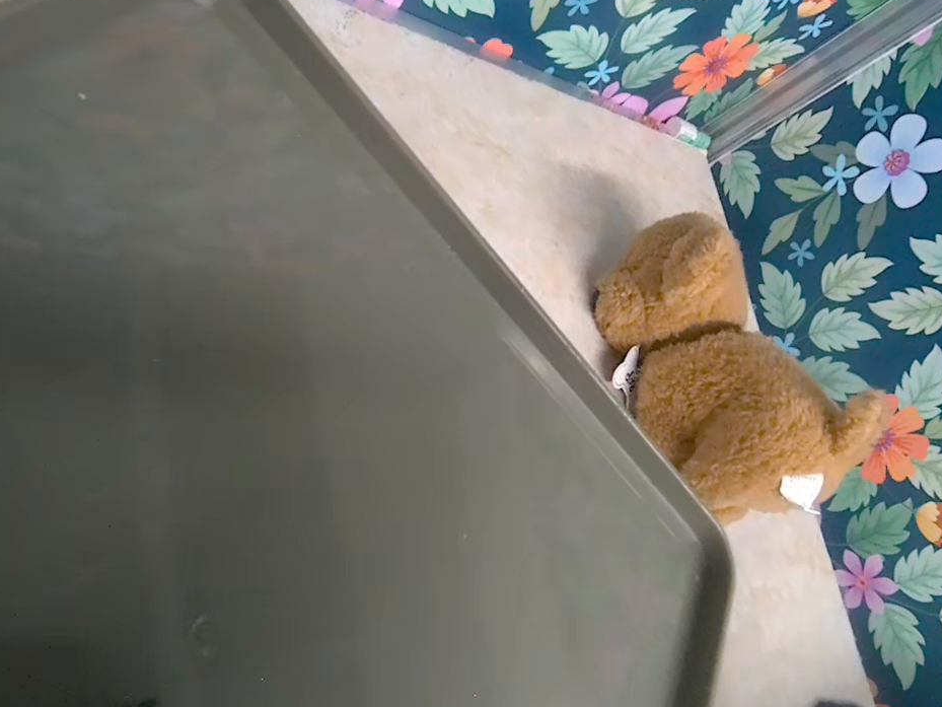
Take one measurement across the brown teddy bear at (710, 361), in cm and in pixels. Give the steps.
True span ~ 21.5 cm
Endpoints: (618, 266), (835, 490)
Span in the image = sqrt((835 - 618)**2 + (490 - 266)**2) = 312 px
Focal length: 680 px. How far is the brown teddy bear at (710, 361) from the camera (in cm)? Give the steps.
Depth = focal length * true span / span in the image = 680 * 21.5 / 312 = 46.9 cm
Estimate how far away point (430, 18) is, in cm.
56.3
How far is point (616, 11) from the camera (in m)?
0.606
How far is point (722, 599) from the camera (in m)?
0.187
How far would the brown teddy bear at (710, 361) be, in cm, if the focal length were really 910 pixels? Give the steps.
Depth = focal length * true span / span in the image = 910 * 21.5 / 312 = 62.7 cm
